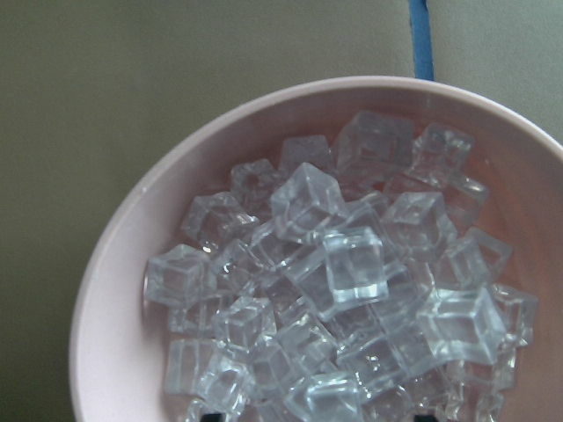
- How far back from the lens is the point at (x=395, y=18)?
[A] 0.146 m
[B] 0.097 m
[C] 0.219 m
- [C] 0.219 m
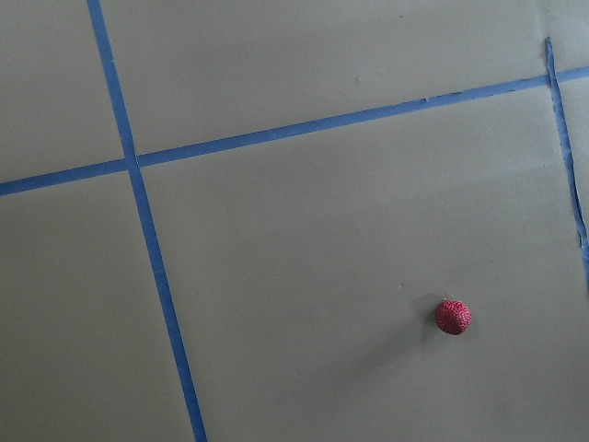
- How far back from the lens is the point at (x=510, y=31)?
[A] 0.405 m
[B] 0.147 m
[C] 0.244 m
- [A] 0.405 m
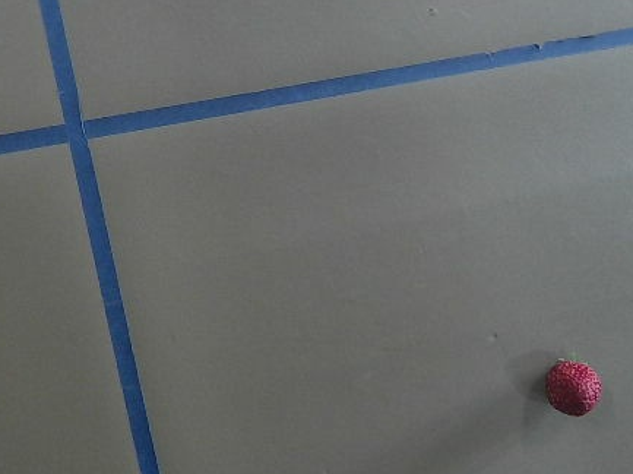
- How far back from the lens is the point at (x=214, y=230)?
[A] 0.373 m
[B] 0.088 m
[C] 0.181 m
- [A] 0.373 m
